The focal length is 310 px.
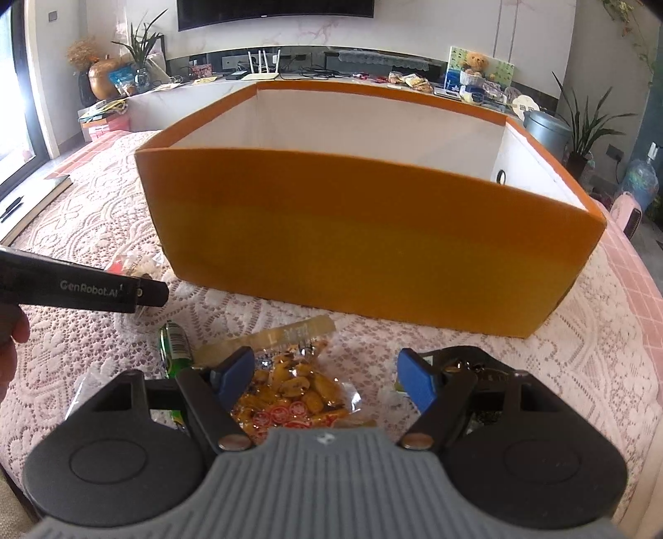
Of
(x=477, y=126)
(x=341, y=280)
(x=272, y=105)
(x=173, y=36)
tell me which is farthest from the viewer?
(x=173, y=36)

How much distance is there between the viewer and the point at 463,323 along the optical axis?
206mm

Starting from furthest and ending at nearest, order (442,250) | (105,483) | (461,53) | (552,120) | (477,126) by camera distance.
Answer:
(461,53)
(552,120)
(477,126)
(442,250)
(105,483)

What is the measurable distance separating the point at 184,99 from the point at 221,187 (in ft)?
6.201

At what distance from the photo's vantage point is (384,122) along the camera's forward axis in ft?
1.016

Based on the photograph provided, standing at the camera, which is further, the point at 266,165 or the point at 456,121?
the point at 456,121

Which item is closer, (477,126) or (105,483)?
(105,483)

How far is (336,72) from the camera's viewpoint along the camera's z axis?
1561 millimetres

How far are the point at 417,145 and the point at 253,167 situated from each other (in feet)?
0.792

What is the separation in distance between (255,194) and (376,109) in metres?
0.218

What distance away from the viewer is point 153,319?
0.693 ft

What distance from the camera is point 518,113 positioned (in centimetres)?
125.0

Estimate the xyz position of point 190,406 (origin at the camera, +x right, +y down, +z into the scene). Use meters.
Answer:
(-0.035, 0.033, 0.070)

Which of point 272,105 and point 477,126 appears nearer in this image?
point 477,126

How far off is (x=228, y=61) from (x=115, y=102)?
0.825 m

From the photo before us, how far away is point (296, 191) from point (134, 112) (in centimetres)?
220.2

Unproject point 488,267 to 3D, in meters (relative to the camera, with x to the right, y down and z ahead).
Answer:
(0.095, -0.007, 0.166)

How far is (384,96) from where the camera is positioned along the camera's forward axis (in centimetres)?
28.9

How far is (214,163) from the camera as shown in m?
0.151

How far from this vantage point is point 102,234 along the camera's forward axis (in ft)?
0.917

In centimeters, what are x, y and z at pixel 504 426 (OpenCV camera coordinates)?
(4.0, 3.3, 5.6)

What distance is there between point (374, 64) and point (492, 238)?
184.8cm

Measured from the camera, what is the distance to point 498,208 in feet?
0.454
